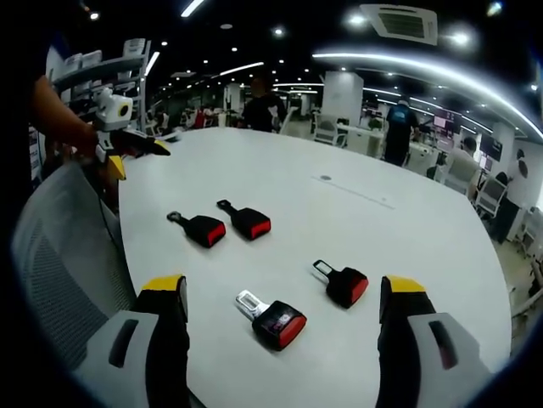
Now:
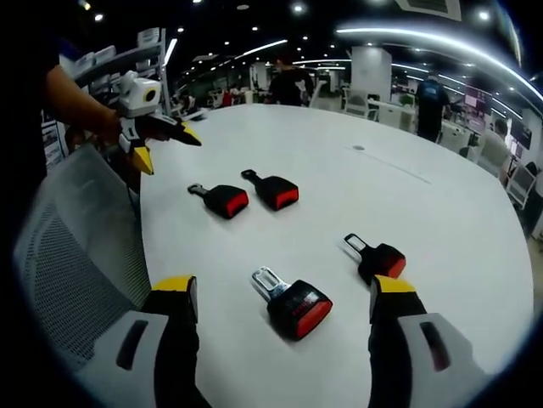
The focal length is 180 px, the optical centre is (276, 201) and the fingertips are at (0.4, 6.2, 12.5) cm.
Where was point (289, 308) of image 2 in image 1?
[271, 324]
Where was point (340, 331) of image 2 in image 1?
[313, 343]
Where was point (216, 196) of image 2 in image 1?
[196, 226]
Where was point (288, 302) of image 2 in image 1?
[269, 318]
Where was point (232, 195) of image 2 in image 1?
[212, 226]
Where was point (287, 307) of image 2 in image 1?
[269, 323]
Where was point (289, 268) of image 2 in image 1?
[265, 291]
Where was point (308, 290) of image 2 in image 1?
[285, 308]
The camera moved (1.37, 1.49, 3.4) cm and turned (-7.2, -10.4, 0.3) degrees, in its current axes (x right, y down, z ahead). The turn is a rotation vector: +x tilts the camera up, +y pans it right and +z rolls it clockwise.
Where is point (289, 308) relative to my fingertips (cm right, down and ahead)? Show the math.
Same point in image 1: (271, 324)
Lens distortion: too large to triangulate
Depth by eye ≈ 14.2 cm
Right of the camera ≈ 1.2 cm
Down from the camera ≈ 9.7 cm
From the fingertips = (right, down, depth) − fingertips = (1.2, 9.7, 14.2) − (0.4, 6.2, 12.5) = (0.8, 3.5, 1.7) cm
Between the fingers? no
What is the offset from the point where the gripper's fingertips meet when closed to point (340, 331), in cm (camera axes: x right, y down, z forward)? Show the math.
Same point in image 1: (313, 343)
Lens distortion: too large to triangulate
Depth by eye ≈ 14.1 cm
Right of the camera ≈ 6.6 cm
Down from the camera ≈ 13.3 cm
From the fingertips = (right, down, depth) − fingertips = (6.6, 13.3, 14.1) − (0.4, 6.2, 12.5) = (6.2, 7.1, 1.6) cm
Between the fingers? no
